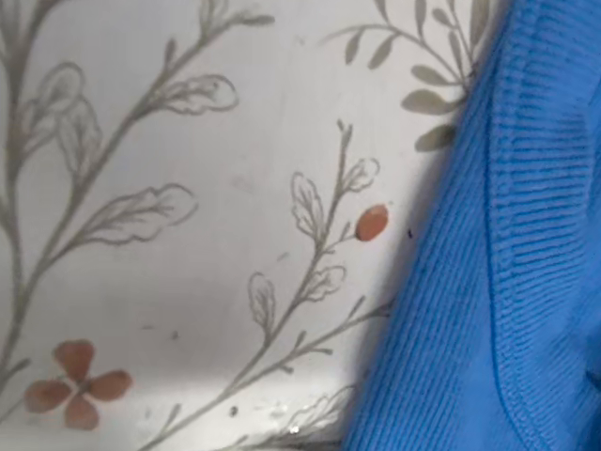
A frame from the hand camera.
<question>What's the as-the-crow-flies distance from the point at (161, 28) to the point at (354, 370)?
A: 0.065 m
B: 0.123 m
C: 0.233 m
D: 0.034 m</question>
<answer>A: 0.065 m</answer>
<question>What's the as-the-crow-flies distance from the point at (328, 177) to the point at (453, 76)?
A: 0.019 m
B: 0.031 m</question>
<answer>B: 0.031 m</answer>
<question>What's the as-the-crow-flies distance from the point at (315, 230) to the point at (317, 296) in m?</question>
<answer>0.011 m</answer>
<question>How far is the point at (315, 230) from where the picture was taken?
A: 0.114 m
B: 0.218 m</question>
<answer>A: 0.114 m</answer>
